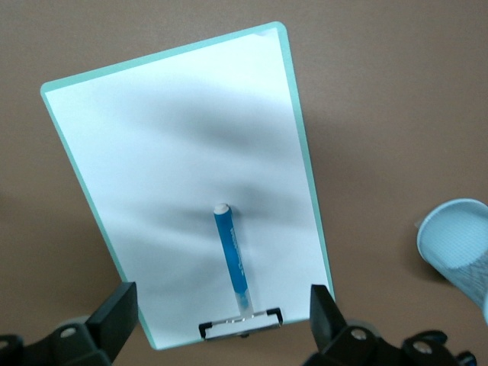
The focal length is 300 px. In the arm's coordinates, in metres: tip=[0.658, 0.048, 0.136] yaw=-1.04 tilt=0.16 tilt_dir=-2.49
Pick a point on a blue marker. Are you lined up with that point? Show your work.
Blue marker: at (223, 213)
Going straight down, the gripper lands at: (230, 209)
Gap right in the picture ≈ -0.007 m
Gap up in the picture ≈ -0.002 m
Picture right, in the arm's axes = (cos(yaw), sin(yaw)) = (cos(-1.04), sin(-1.04)) = (0.506, -0.862)
Picture up, in the arm's axes = (-sin(yaw), cos(yaw)) = (0.862, 0.506)
Move = gap right × picture right + gap up × picture up = -0.007 × (0.506, -0.862) + (-0.002) × (0.862, 0.506) = (-0.005, 0.005) m
Goal = tip + move = (0.658, 0.048) + (-0.005, 0.005) = (0.653, 0.053) m
Length of the move = √((-0.005)² + 0.005²) = 0.007 m
Lined up (within 0.02 m)? 0.007 < 0.02, so yes
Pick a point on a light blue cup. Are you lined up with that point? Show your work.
Light blue cup: at (453, 232)
Going straight down, the gripper lands at: (230, 209)
Gap right in the picture ≈ 0.226 m
Gap up in the picture ≈ -0.027 m
Picture right, in the arm's axes = (cos(yaw), sin(yaw)) = (cos(-1.04), sin(-1.04)) = (0.506, -0.862)
Picture up, in the arm's axes = (-sin(yaw), cos(yaw)) = (0.862, 0.506)
Move = gap right × picture right + gap up × picture up = 0.226 × (0.506, -0.862) + (-0.027) × (0.862, 0.506) = (0.091, -0.208) m
Goal = tip + move = (0.658, 0.048) + (0.091, -0.208) = (0.749, -0.160) m
Length of the move = √(0.091² + (-0.208)²) = 0.227 m
Lined up (within 0.02 m)? 0.227 ≥ 0.02, so no
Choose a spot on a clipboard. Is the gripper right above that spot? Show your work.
Clipboard: at (175, 133)
Going straight down, the gripper lands at: (230, 209)
Gap right in the picture ≈ -0.049 m
Gap up in the picture ≈ 0.074 m
Picture right, in the arm's axes = (cos(yaw), sin(yaw)) = (cos(-1.04), sin(-1.04)) = (0.506, -0.862)
Picture up, in the arm's axes = (-sin(yaw), cos(yaw)) = (0.862, 0.506)
Move = gap right × picture right + gap up × picture up = -0.049 × (0.506, -0.862) + 0.074 × (0.862, 0.506) = (0.039, 0.080) m
Goal = tip + move = (0.658, 0.048) + (0.039, 0.080) = (0.697, 0.128) m
Length of the move = √(0.039² + 0.080²) = 0.089 m
Lined up (within 0.02 m)? 0.089 ≥ 0.02, so no
